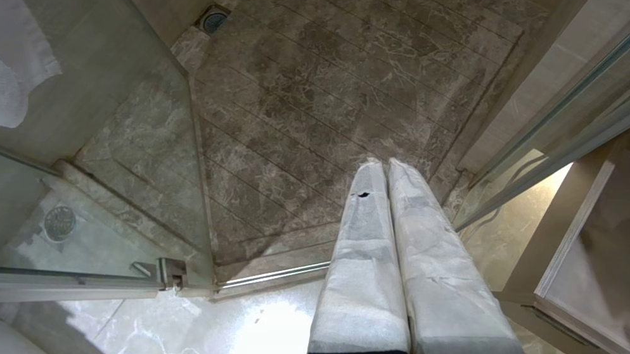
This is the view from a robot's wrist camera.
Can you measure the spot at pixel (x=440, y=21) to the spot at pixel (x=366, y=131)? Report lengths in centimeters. around 36.7 cm
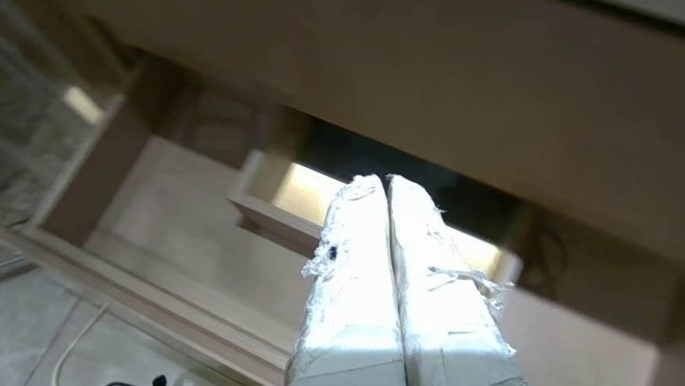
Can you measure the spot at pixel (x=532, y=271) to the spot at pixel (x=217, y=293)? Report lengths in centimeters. around 49.5 cm
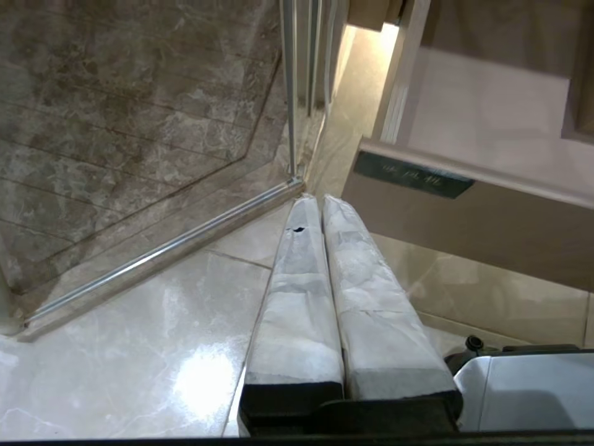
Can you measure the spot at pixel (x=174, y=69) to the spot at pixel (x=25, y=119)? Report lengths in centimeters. around 30.5 cm
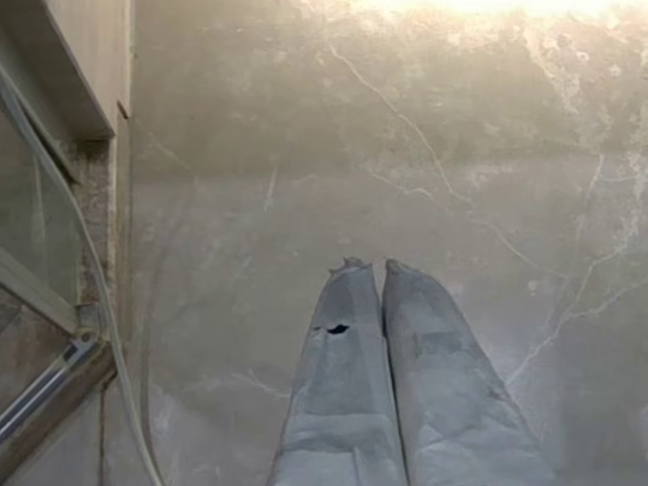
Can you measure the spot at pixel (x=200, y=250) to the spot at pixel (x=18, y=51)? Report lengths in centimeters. around 20.3 cm
